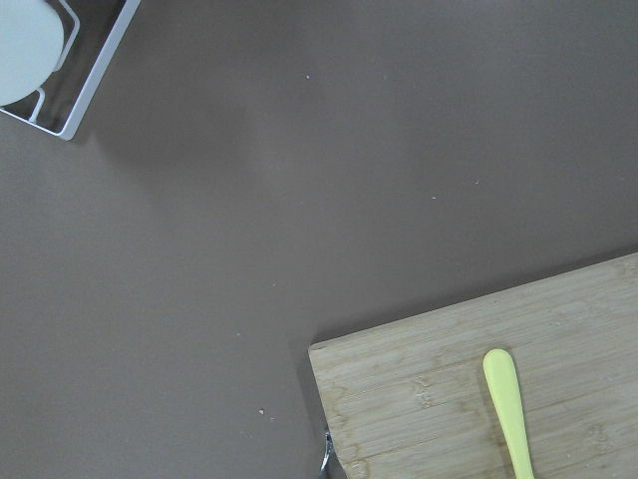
Distance (pixel (27, 391), pixel (241, 391)) (millimeters)	158
distance between pixel (604, 155) and pixel (202, 157) (millimeters)	306
pixel (3, 187) → pixel (116, 157) length (millimeters)	87
pixel (27, 391) depth (from camera) (millimeters)	340
distance from camera to pixel (604, 155) (millimeters)	353
pixel (3, 187) distance to camera (millimeters)	346
